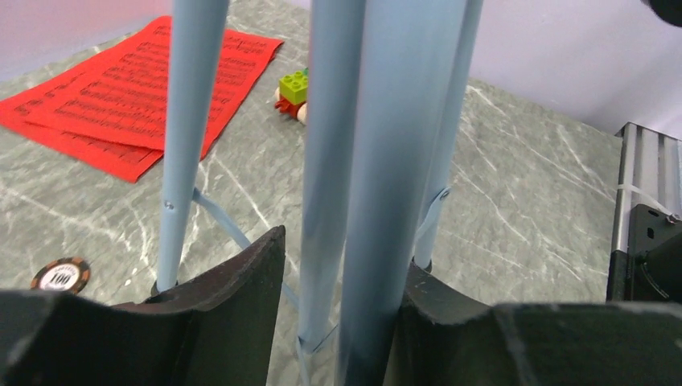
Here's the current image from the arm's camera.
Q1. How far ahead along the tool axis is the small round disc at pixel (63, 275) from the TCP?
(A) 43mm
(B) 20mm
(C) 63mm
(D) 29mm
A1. A

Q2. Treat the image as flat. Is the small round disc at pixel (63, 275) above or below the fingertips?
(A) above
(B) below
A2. B

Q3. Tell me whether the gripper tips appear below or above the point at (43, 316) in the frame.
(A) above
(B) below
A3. A

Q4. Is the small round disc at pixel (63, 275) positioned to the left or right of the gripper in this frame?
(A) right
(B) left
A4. B

